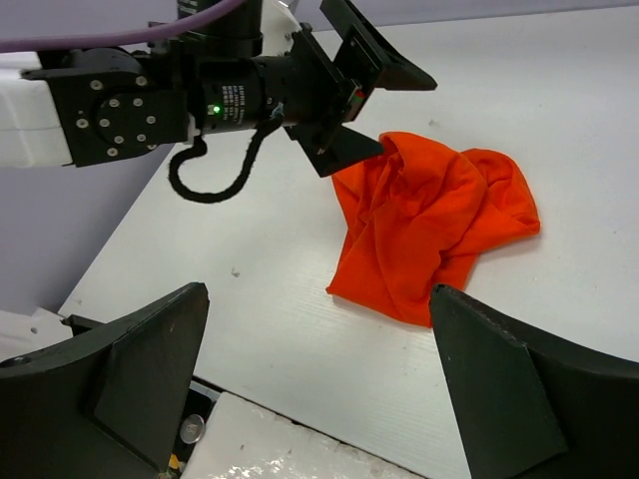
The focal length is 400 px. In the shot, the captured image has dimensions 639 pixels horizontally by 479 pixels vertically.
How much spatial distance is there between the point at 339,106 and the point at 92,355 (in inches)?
11.17

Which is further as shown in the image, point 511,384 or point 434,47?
point 434,47

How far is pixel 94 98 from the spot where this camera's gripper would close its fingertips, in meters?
0.18

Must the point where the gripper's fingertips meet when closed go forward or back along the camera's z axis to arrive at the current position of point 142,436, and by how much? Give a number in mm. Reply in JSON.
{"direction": "back", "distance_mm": 52}

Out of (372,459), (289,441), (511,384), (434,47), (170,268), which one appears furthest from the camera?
(434,47)

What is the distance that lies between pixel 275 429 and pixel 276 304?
0.473 feet

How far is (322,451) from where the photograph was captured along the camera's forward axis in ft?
1.26

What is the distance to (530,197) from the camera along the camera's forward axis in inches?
17.46

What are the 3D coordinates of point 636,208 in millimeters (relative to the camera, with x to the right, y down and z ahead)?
(341, -32, 413)

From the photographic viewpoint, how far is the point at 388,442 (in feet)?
1.22

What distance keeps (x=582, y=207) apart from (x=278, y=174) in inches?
16.09

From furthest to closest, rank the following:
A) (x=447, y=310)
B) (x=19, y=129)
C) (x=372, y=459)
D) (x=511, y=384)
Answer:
(x=372, y=459)
(x=19, y=129)
(x=447, y=310)
(x=511, y=384)

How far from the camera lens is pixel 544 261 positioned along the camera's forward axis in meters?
0.41

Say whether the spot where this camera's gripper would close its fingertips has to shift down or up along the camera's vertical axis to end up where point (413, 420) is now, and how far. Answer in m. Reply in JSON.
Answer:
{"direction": "down", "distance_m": 0.154}

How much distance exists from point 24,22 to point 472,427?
734mm

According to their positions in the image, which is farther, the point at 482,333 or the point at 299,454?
the point at 299,454

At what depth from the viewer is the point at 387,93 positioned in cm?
64.4

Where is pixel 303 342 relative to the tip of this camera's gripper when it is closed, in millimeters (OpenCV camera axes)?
(-15, 101, 306)

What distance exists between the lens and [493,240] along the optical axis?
0.43 metres

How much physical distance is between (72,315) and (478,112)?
2.217 ft

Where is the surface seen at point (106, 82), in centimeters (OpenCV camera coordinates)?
(-12.1, -9.0, 22.5)

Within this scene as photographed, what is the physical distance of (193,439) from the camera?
430 mm

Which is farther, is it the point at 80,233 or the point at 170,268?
the point at 80,233

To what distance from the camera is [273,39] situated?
1.119 ft

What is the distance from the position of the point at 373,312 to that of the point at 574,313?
0.650 ft

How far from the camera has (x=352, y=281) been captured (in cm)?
45.1

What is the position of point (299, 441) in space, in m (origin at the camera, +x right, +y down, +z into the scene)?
(-0.017, 0.207, 0.398)
